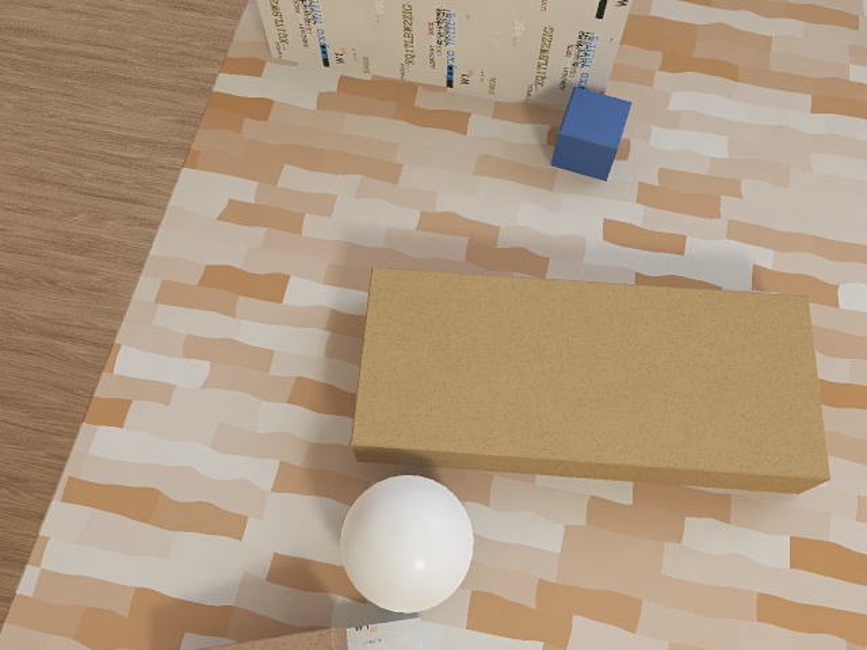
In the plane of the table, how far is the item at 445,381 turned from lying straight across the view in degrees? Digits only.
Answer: 4
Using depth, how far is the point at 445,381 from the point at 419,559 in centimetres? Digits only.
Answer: 8.4
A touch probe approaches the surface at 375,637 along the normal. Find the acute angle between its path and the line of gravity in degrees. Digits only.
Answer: 0
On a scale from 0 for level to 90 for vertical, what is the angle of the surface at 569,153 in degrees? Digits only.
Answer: 90
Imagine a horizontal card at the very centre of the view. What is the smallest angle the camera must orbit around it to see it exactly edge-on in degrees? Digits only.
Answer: 67
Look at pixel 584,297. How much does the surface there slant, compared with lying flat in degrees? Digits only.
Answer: 0
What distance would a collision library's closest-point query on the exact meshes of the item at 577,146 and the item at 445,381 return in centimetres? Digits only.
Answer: 7.9
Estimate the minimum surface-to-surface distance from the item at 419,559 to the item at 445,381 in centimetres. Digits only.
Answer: 1.1
